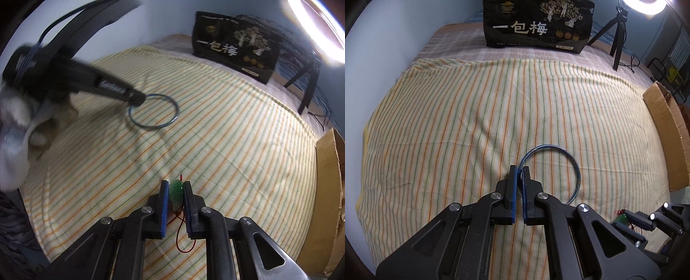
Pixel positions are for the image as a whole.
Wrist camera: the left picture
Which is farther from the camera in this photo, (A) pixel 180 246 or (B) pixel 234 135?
(B) pixel 234 135

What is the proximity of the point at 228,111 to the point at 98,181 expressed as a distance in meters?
0.20

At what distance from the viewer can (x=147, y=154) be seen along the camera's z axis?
14.8 centimetres

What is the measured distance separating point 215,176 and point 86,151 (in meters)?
0.16

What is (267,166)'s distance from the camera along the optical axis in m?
0.14

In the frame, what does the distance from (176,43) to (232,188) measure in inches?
19.98

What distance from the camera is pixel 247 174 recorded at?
0.13 m

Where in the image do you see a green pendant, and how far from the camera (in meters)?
[177,193], 0.112 meters

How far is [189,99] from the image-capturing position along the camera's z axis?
0.644 feet

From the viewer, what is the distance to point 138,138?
0.519 ft

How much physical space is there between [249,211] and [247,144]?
85 mm

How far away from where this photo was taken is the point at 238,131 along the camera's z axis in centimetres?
16.6

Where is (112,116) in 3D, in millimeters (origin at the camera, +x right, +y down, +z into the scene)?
(-90, -49, 176)

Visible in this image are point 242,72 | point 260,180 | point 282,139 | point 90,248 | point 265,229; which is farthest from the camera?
point 242,72

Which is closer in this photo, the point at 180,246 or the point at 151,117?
the point at 180,246

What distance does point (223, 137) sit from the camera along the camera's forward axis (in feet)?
0.53

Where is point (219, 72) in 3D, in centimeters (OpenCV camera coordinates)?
(10.4, -17.3, 24.9)

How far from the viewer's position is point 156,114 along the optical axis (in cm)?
17.7
